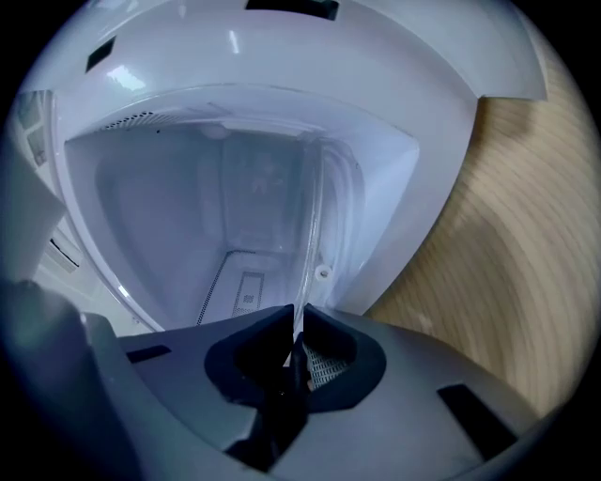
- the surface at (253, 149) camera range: 241 mm.
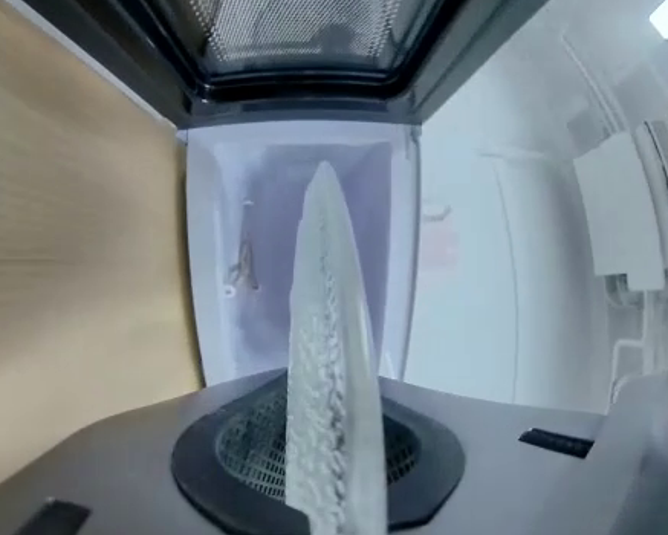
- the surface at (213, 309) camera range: 227 mm.
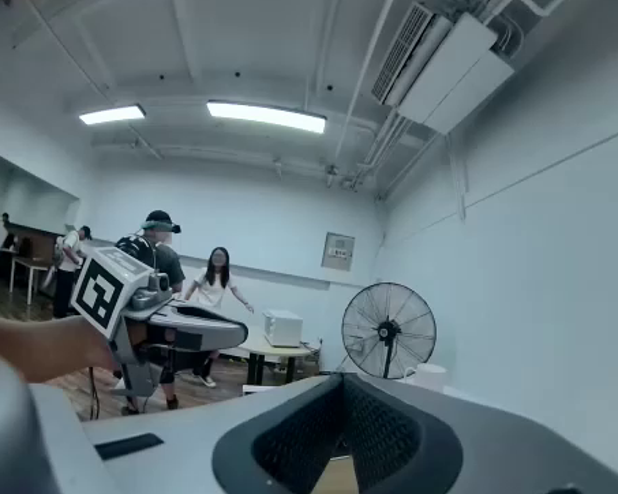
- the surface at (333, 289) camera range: 3211 mm.
